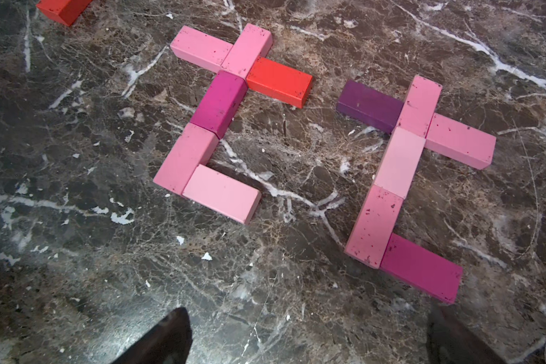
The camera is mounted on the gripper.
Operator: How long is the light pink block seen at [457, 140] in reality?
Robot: I make the light pink block seen at [457, 140] about 2.3 in.
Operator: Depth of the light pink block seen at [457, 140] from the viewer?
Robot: 8.7 in from the camera.
